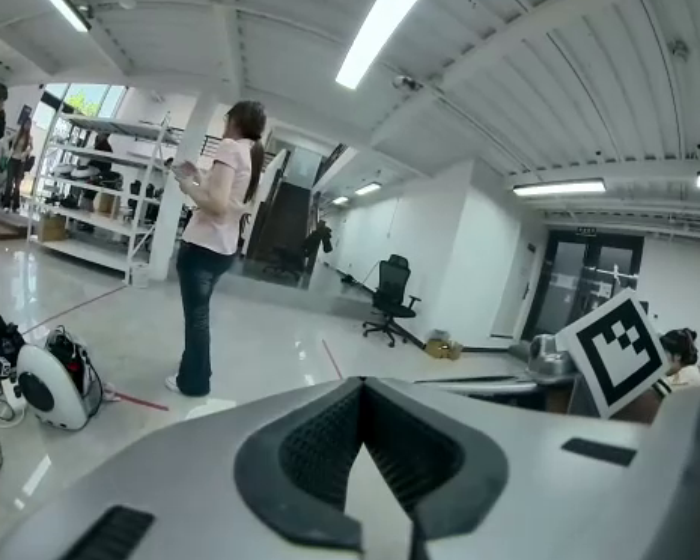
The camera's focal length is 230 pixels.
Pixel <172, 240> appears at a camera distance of 255.7 cm.
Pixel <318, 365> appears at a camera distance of 187.9 cm.
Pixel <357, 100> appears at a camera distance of 227.2 cm.
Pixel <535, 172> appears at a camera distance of 216.2 cm.
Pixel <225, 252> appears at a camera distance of 95.9 cm.
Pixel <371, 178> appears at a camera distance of 477.1 cm.
